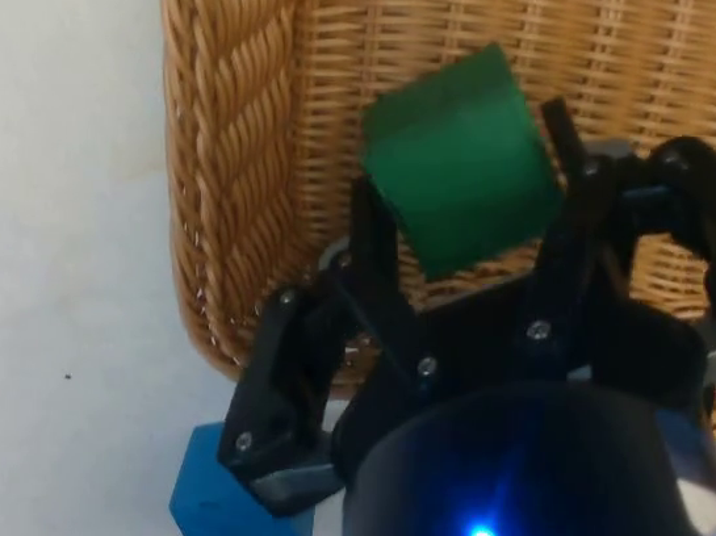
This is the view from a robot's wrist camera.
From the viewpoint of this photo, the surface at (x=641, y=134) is 0.283 m away.
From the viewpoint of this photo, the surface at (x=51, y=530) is 0.423 m away.
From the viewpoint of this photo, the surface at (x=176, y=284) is 0.262 m away.
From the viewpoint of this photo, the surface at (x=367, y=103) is 0.282 m away.
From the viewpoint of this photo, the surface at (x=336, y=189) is 0.300 m away.
